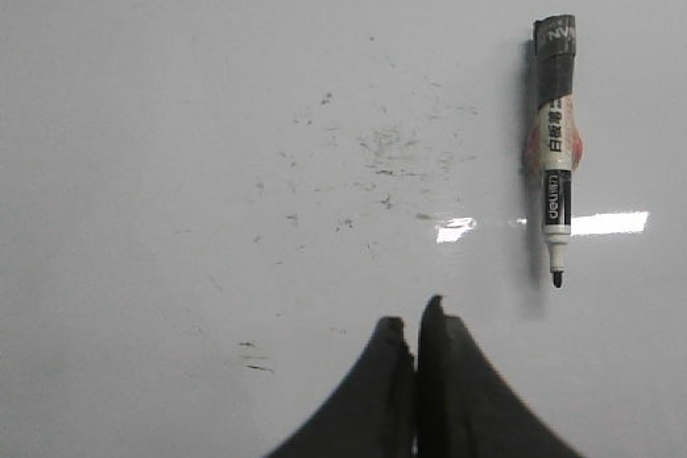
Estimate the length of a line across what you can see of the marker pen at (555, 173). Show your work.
Actual size ≈ 13.6 cm
Edges: (554, 16), (557, 287)
Apparent size = √((557 - 554)² + (287 - 16)²) = 271 px
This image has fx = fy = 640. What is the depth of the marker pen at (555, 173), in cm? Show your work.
Distance from the camera = focal length × actual size / apparent size = 640 × 13.6 / 271 = 32.1 cm
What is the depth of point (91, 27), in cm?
34.7
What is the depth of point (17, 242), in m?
0.336
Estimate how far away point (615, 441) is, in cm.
33.4
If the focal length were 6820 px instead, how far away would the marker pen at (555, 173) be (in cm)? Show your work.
Distance from the camera = focal length × actual size / apparent size = 6820 × 13.6 / 271 = 342.3 cm
